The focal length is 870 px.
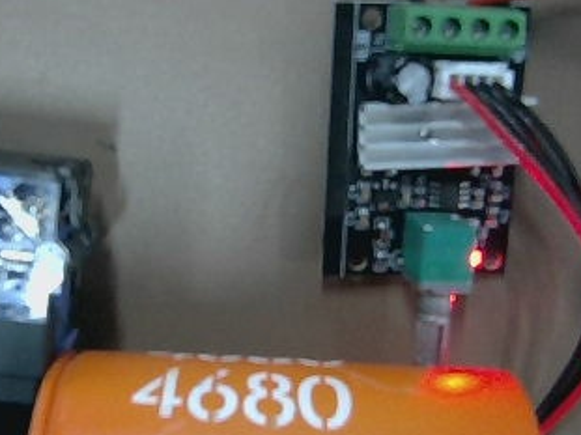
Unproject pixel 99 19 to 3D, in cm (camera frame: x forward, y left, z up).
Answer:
(15.8, 3.5, 3.6)

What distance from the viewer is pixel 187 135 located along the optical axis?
16.2cm

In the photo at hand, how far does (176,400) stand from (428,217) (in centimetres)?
5.6

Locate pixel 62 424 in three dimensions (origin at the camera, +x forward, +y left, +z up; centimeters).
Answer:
(13.2, 3.6, -3.2)

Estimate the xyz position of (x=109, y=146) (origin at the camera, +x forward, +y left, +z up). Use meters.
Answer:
(0.162, 0.034, 0.013)

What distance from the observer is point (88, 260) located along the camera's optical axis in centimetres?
16.6

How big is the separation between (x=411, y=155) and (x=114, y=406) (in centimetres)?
6.6

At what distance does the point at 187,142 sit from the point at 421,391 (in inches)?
2.43

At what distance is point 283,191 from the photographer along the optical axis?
0.542 ft

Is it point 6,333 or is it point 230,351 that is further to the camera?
point 230,351

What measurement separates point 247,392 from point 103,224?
47mm

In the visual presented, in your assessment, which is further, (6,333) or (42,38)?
(42,38)

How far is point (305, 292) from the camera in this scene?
16.9 centimetres

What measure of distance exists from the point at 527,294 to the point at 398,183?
0.116ft

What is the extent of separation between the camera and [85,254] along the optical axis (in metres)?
0.157

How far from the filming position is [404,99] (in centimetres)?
15.0

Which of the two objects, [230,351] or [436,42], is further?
[230,351]

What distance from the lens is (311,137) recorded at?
0.163m

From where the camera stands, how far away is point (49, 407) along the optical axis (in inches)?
5.29

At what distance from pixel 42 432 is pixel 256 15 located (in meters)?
0.082

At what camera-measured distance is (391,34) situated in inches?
5.92
